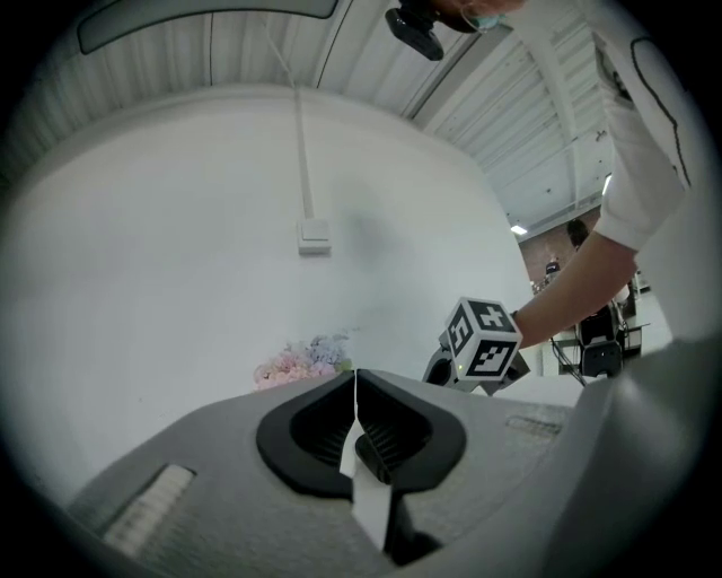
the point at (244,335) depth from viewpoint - 0.347 m.
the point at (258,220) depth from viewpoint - 0.430 m.
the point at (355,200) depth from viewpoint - 0.585 m.
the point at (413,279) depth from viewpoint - 0.591 m.
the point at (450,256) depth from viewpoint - 0.728 m.
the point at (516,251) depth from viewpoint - 1.272 m.
